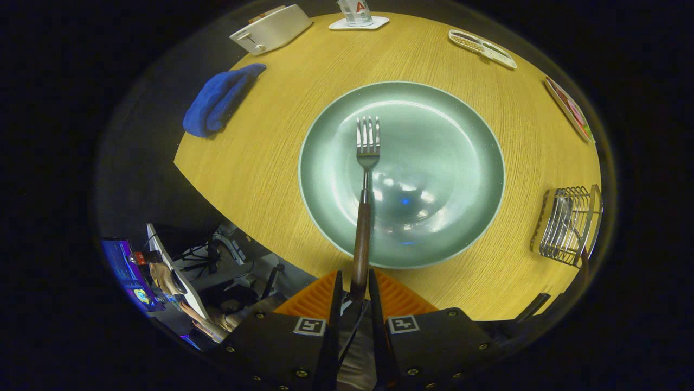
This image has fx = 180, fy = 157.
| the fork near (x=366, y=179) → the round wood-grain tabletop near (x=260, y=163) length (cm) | 16 |
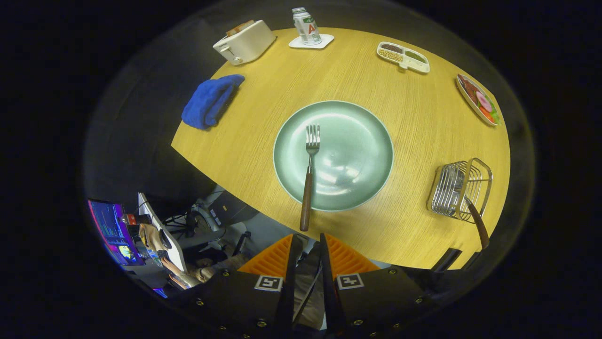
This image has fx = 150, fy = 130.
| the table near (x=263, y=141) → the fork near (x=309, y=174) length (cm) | 14 |
